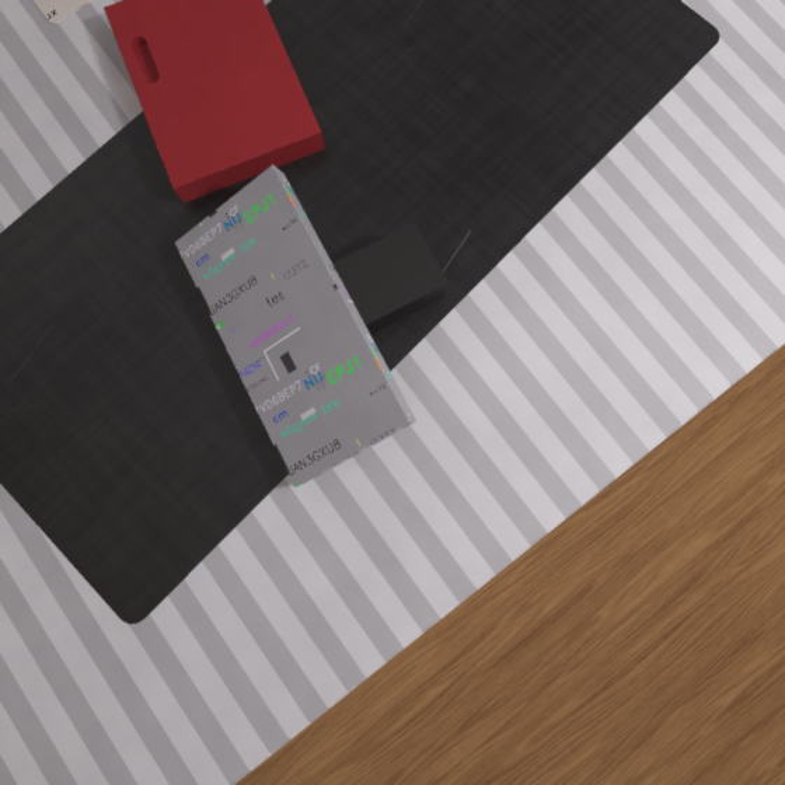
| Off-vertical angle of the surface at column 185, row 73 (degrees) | 90 deg |
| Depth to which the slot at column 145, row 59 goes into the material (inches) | 0.2 in |
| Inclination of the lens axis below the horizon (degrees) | 82 deg |
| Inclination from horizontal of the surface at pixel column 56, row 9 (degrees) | 0 deg |
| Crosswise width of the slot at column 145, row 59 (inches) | 0.4 in |
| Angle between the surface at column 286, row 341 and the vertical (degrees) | 71 deg |
